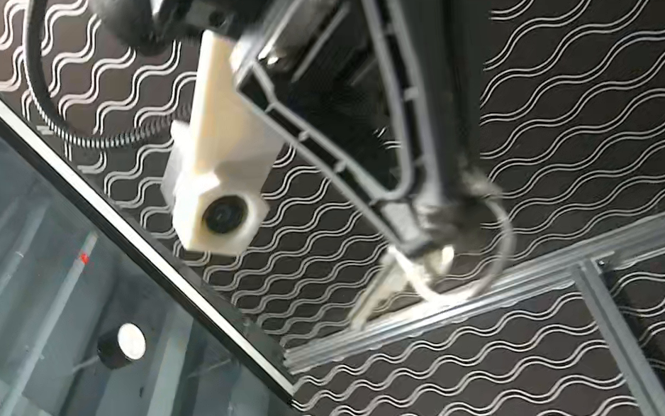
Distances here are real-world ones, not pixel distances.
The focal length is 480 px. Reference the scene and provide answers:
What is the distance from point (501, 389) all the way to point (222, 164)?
73.6cm

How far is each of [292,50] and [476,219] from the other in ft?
0.221

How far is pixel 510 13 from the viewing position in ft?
2.071

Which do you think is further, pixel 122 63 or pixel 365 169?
pixel 122 63

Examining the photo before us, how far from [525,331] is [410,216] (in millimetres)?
804

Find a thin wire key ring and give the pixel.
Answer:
(505,233)

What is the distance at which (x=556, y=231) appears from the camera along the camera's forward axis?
2.785 ft

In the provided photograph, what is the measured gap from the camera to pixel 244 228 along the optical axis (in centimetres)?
20.1

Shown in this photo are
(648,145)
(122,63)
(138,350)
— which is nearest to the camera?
(122,63)

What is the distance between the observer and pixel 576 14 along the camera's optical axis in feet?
2.106

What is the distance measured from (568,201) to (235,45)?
0.743 metres

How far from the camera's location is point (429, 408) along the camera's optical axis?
83.6 cm

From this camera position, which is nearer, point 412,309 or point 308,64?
point 308,64

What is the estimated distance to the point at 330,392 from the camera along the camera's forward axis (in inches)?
37.20

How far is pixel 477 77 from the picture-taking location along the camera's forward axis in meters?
0.126

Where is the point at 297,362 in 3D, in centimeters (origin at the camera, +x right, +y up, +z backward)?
(-8.1, -30.7, -101.3)

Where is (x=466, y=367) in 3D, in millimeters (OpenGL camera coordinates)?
(207, -248, -857)

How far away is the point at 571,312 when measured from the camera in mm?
837
